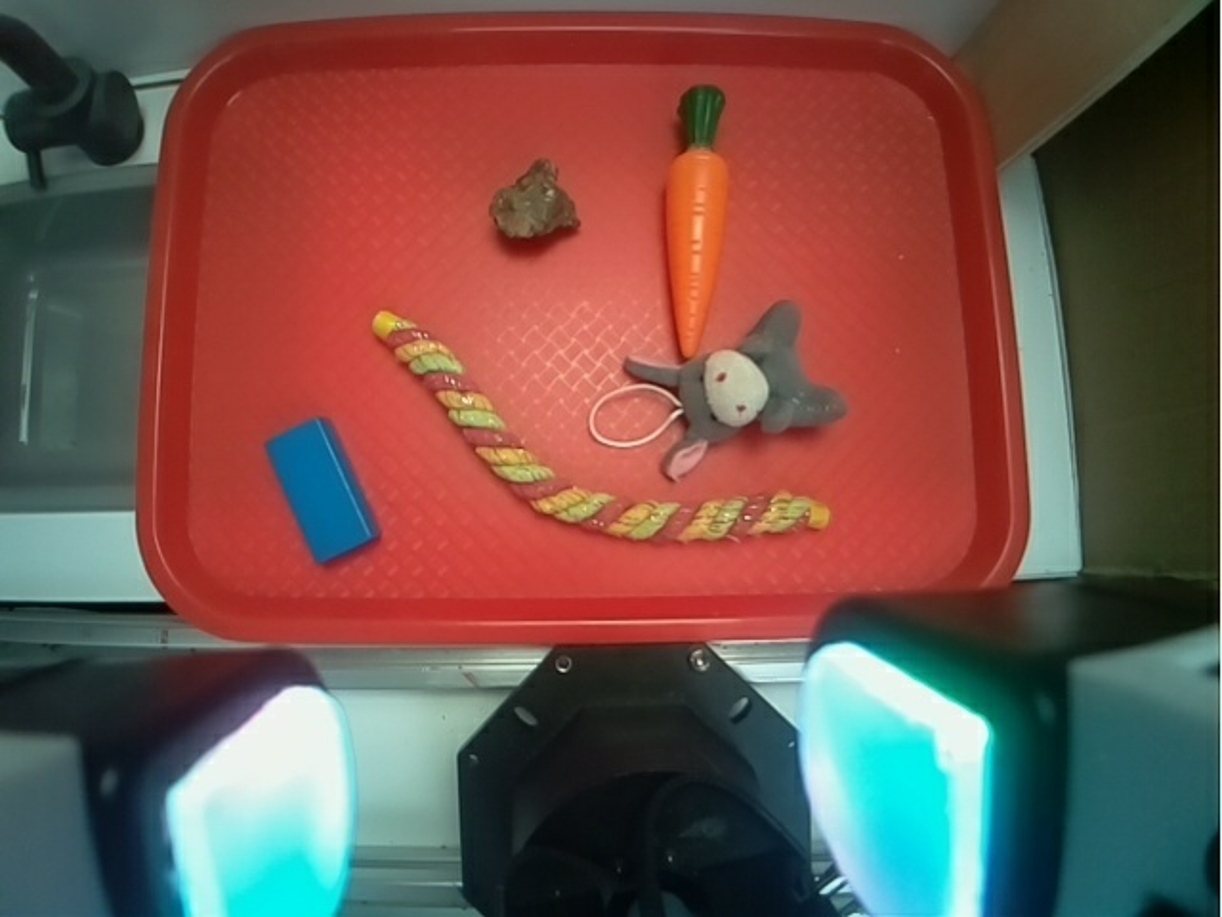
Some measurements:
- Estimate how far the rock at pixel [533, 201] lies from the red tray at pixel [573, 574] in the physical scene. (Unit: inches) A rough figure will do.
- 7 inches
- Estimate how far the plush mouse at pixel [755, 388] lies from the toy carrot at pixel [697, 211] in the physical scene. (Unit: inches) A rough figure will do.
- 3 inches
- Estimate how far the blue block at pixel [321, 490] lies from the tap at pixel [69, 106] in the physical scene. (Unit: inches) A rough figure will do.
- 9 inches
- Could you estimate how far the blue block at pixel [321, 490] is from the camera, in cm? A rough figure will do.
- 28 centimeters
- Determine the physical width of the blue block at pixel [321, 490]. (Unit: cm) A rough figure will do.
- 3 centimeters
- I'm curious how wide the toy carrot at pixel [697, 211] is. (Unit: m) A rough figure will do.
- 0.03 meters
